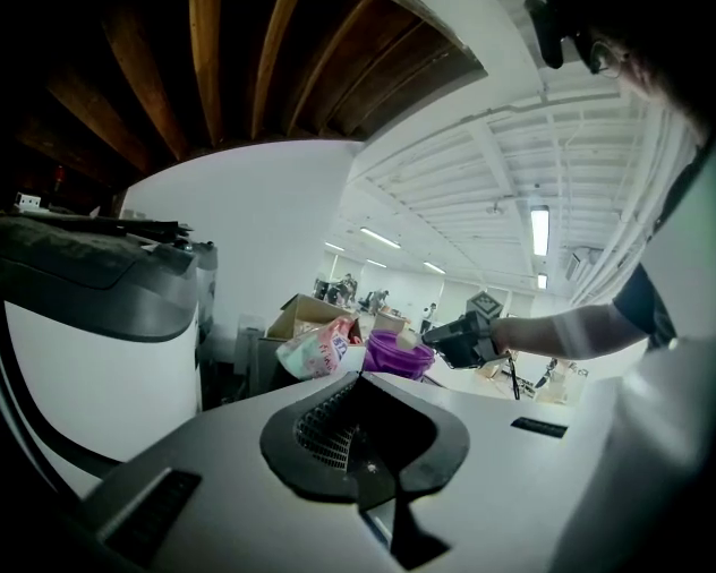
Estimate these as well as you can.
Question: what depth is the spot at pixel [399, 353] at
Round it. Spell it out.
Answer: thirteen inches

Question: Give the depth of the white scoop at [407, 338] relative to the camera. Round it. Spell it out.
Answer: fourteen inches

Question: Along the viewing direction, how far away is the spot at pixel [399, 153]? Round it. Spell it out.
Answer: fifty-three inches

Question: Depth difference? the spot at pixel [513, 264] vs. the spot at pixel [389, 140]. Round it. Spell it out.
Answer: seventy-one inches

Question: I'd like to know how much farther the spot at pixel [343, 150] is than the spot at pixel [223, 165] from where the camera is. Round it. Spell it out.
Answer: twenty inches

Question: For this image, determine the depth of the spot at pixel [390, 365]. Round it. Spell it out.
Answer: thirteen inches

